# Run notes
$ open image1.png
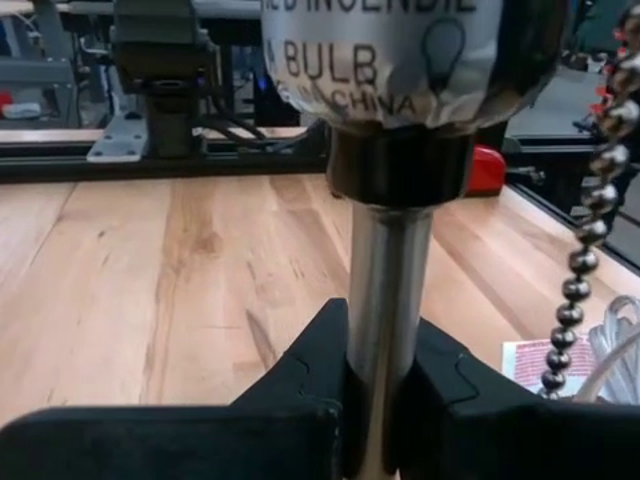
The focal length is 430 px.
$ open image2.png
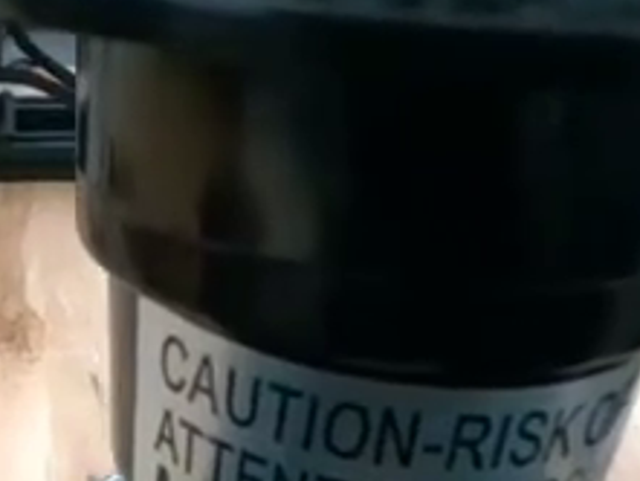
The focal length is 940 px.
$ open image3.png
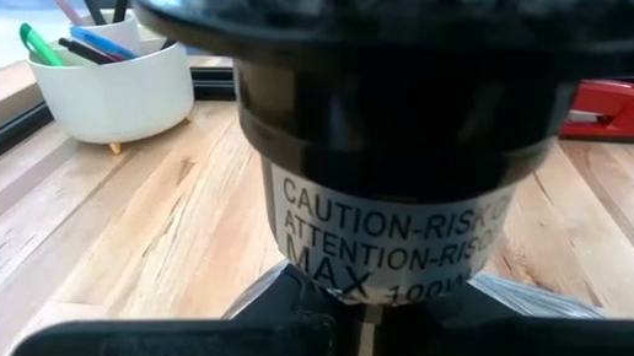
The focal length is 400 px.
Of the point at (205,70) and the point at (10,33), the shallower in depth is the point at (205,70).
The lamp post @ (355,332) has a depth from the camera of 73 millimetres.
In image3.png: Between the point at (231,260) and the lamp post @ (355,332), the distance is 226 millimetres.
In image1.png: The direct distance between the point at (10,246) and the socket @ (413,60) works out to 378 millimetres.
